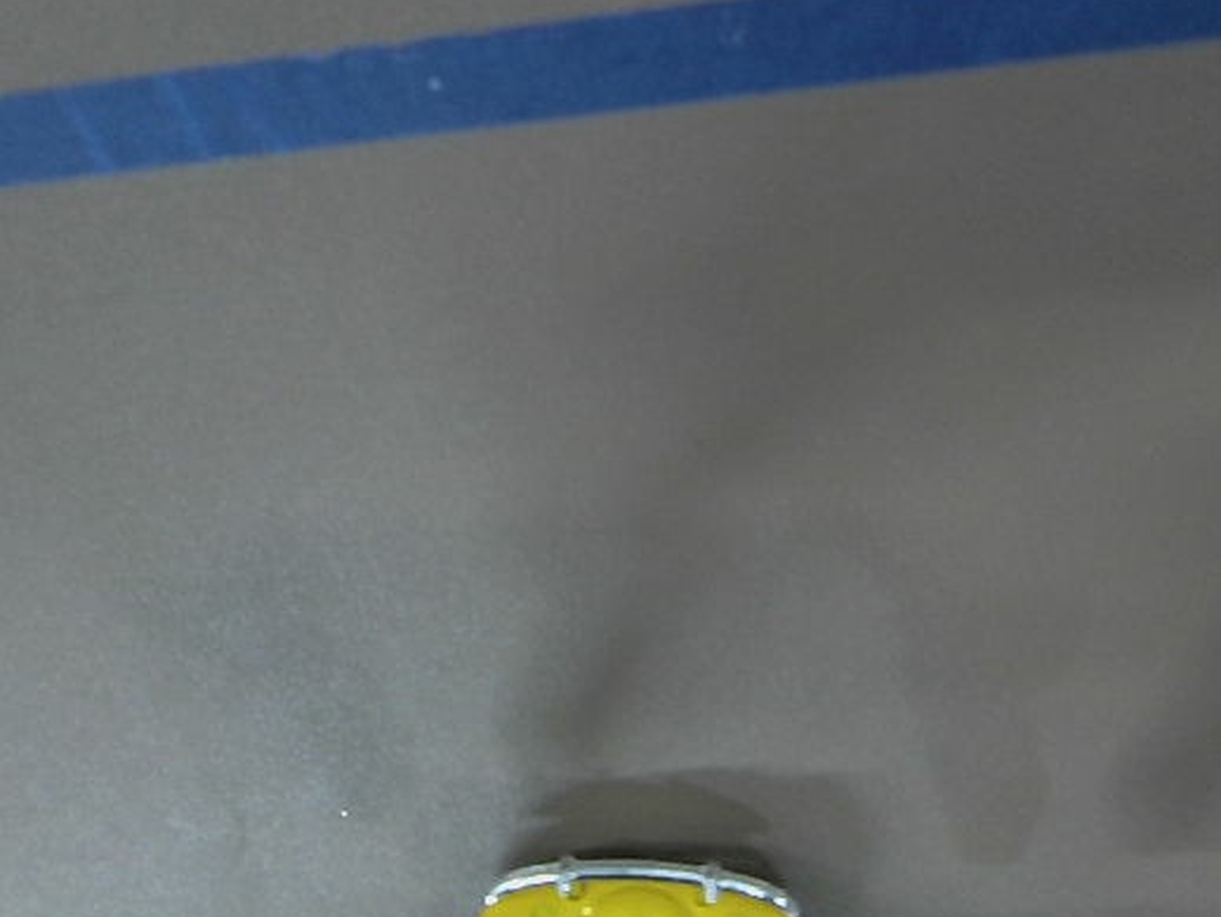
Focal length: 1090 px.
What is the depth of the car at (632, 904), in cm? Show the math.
Real span ≈ 4.4 cm
Edge pixels: (484, 904), (795, 904)
Span in pixels = 795 - 484 = 311 px
Depth = focal length × real span / span in pixels = 1090 × 4.4 / 311 = 15.4 cm
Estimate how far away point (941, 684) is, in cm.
14.7
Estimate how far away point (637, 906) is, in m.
0.150
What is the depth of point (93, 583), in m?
0.148
